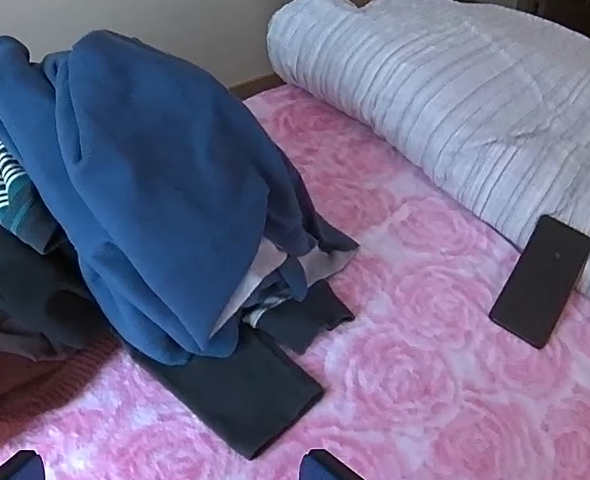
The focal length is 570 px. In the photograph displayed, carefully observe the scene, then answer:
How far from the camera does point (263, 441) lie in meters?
0.446

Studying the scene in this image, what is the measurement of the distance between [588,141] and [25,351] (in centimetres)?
69.1

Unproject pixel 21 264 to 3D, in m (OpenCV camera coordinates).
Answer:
(-0.212, 0.015, 0.427)

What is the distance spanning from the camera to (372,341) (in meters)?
0.540

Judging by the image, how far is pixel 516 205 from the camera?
63.4 cm

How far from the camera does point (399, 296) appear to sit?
0.585 m

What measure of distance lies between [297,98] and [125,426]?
1.908 ft

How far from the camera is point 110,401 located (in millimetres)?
459

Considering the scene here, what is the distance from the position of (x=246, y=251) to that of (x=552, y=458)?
31.8 centimetres

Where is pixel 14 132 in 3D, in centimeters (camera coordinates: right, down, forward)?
(-20.8, -8.9, 41.2)

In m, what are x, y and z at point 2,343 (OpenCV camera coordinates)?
(-0.236, 0.081, 0.432)

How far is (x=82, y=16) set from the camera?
134.8 cm

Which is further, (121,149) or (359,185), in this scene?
(359,185)

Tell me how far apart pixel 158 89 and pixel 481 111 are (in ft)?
1.401

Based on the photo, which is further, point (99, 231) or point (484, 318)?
point (484, 318)

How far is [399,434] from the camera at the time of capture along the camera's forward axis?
471mm

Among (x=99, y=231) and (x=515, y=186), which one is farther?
(x=515, y=186)

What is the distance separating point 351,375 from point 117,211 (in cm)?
25.0

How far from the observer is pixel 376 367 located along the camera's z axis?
1.701ft

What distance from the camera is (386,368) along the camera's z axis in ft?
1.704

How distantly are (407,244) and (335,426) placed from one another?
0.804ft
